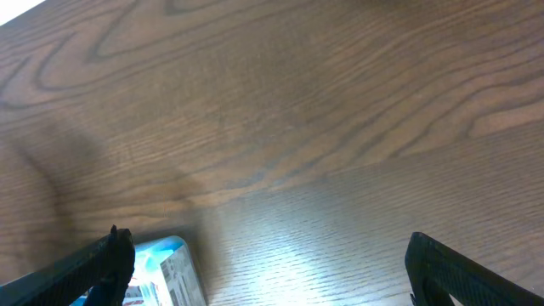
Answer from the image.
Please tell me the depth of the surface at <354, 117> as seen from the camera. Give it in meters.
0.302
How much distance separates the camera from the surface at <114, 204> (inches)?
15.2
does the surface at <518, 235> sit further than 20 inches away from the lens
no
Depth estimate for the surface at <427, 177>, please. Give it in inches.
11.3
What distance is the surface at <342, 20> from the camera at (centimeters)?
29.9
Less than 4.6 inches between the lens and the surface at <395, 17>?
no
